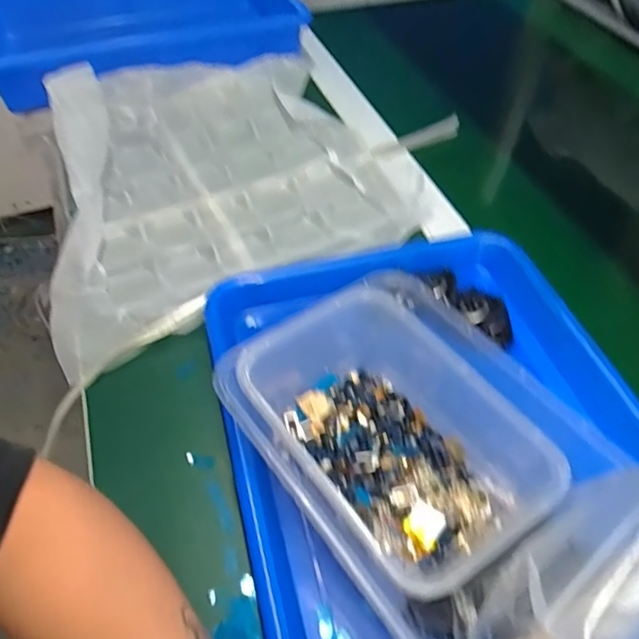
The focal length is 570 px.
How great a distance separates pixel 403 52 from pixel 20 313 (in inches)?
41.99

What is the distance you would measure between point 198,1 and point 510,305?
0.66 meters

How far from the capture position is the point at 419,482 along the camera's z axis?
338mm

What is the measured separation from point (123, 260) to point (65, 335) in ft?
0.31

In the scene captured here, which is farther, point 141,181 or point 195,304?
point 141,181

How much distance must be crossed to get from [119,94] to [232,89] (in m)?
0.12

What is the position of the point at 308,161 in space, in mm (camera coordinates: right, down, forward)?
(-11, -155, 566)

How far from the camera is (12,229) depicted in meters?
1.57

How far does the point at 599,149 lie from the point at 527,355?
501 millimetres

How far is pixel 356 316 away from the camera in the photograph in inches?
14.36

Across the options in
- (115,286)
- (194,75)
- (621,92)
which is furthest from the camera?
(621,92)

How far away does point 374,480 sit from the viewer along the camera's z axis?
1.098ft

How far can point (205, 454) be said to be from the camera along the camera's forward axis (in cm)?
36.3

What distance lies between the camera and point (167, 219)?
510mm

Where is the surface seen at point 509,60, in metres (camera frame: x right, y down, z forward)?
(0.305, -0.415, 0.955)

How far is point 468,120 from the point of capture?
1004 millimetres

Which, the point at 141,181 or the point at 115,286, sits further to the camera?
the point at 141,181

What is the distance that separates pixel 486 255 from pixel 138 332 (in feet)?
0.89

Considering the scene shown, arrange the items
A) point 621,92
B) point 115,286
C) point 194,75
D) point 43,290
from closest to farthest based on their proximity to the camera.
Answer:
point 115,286 → point 194,75 → point 621,92 → point 43,290

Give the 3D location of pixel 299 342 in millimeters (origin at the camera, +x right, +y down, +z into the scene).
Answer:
(-13, 15, 354)

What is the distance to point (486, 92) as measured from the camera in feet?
3.21

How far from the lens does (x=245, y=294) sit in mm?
435

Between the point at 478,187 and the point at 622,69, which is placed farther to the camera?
the point at 478,187
